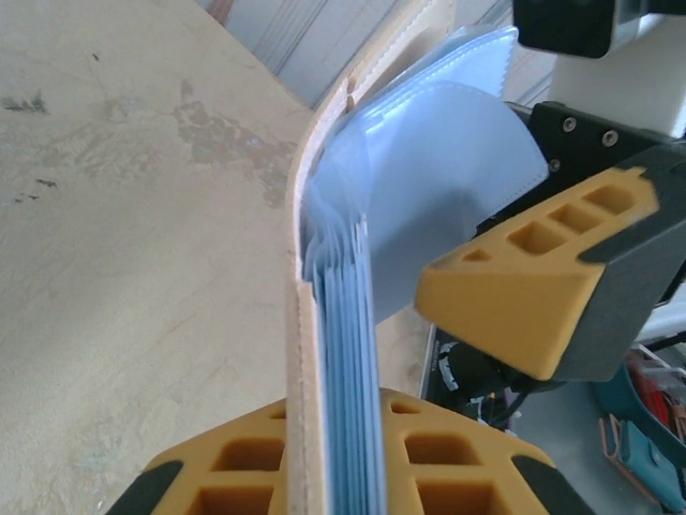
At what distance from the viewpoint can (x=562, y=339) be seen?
9.7 cm

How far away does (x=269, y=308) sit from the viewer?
1.217ft

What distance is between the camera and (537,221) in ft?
0.342

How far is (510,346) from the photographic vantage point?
103 millimetres

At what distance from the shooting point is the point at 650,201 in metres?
0.101

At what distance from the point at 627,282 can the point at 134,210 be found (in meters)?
0.337

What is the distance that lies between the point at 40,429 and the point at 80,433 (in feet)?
0.067

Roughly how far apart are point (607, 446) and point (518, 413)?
0.684 ft

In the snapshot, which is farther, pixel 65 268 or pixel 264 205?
pixel 264 205

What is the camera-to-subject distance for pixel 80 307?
0.899 ft

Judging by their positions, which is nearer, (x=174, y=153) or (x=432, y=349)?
(x=174, y=153)

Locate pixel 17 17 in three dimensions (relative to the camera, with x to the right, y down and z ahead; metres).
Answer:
(-0.278, -0.205, 0.359)

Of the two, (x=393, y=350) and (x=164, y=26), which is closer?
(x=393, y=350)

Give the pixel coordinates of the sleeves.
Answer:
[353, 355]

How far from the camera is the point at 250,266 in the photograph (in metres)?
0.381

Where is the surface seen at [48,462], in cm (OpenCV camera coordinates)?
(-15.8, 11.3, 22.5)

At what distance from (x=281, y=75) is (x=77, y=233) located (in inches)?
17.73

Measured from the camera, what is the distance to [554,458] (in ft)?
1.741
